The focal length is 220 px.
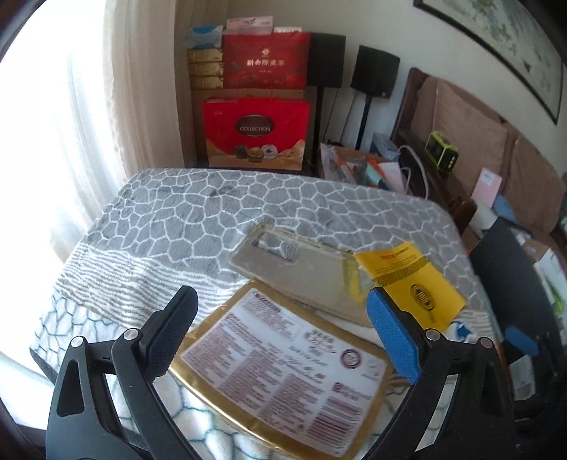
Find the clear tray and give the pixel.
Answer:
(294,269)

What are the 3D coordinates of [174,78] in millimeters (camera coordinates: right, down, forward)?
(-277, -388, 420)

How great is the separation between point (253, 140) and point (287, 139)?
0.11 meters

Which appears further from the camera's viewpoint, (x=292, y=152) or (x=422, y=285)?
(x=292, y=152)

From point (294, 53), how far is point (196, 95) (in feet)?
1.17

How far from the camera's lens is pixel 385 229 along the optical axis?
28.5 cm

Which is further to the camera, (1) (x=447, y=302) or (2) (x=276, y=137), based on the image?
(2) (x=276, y=137)

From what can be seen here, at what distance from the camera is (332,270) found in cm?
22.9

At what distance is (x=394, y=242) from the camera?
0.877 ft

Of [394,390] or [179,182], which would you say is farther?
[179,182]

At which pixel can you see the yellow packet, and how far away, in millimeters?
[414, 280], 213 millimeters

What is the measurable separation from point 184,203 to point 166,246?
8.3 cm

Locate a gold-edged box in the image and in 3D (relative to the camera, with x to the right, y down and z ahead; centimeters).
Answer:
(279, 383), at (-0.1, 9.5, 10.9)

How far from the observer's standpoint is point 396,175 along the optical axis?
0.75 meters

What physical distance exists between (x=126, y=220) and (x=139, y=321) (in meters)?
0.17

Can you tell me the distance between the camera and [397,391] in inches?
5.19

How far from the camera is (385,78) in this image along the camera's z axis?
26.94 inches

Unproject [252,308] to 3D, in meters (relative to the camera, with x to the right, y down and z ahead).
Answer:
(-0.021, 0.059, 0.150)

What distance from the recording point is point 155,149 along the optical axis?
1.637 feet

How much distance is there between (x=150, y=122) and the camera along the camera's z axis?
448mm
